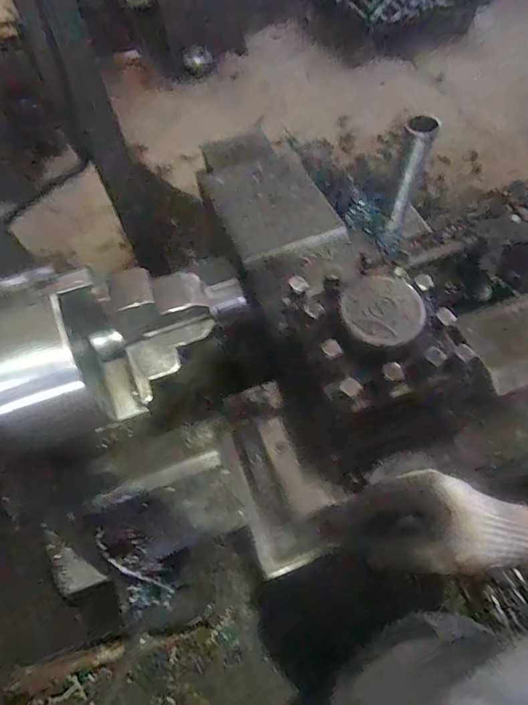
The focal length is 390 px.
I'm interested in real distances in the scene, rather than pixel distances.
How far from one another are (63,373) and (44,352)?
0.089ft

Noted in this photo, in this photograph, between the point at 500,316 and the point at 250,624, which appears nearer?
the point at 500,316

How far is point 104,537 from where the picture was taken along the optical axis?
0.571m

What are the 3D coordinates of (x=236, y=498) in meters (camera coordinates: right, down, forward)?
(-0.037, 0.198, 0.533)

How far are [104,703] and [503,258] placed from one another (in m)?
1.448

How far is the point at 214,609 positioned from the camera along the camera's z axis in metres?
1.188

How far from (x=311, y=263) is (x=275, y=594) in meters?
0.714

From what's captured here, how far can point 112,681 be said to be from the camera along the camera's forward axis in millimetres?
1079

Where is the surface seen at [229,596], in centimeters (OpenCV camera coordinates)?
(-10.6, 74.9, 121.0)

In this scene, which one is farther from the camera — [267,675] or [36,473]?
[267,675]

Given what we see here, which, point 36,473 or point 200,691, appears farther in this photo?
point 200,691

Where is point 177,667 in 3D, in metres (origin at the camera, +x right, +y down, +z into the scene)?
(-0.247, 0.899, 1.123)

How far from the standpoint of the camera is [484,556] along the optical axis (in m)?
0.300

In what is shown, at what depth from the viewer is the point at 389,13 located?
2.193 meters

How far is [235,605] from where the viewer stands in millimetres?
1204

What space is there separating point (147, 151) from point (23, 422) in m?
2.104

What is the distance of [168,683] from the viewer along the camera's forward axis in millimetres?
1105

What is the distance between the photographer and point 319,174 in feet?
7.179

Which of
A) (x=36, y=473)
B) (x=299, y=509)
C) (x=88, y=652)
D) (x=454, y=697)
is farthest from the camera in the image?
(x=88, y=652)

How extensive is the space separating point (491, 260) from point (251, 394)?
510 millimetres

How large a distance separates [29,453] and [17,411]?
20.5 centimetres

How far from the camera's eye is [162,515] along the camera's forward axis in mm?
605

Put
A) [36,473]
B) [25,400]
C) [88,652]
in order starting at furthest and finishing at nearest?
[88,652], [36,473], [25,400]
